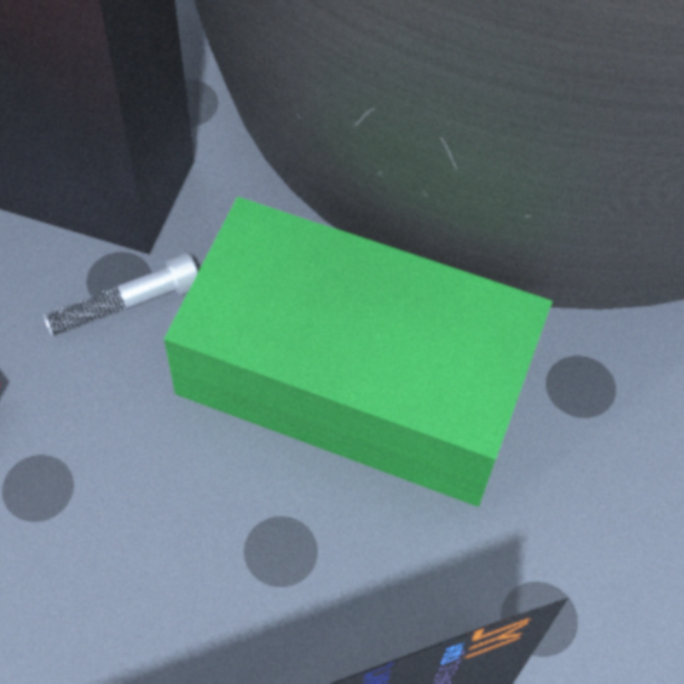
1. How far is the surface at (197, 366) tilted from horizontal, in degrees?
90 degrees.
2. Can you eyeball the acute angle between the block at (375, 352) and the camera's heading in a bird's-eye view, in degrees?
72 degrees.
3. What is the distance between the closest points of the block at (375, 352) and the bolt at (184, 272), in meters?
0.005 metres.
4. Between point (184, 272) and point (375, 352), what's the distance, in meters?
0.057 metres.
